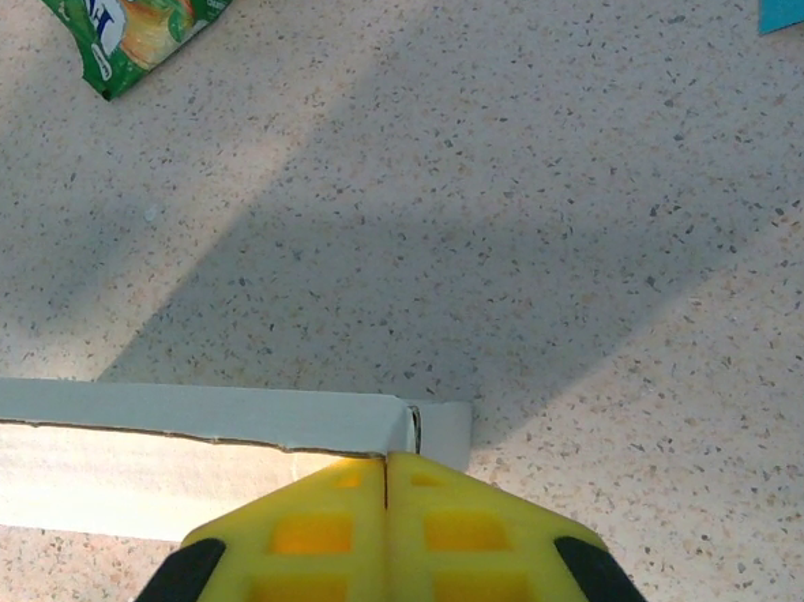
fingertip offset to the snack packet at (130, 7): left 145 millimeters, up 81 millimeters, forward 271 millimeters
end effector to the paper box at (119, 459) axial: 17 millimeters
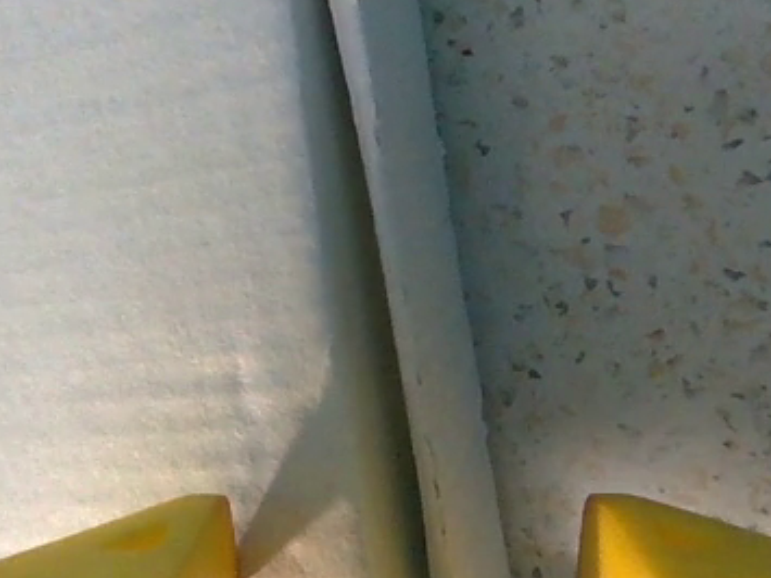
fingertip offset to the paper box at (59, 257): left 42 millimeters, up 23 millimeters, forward 23 millimeters
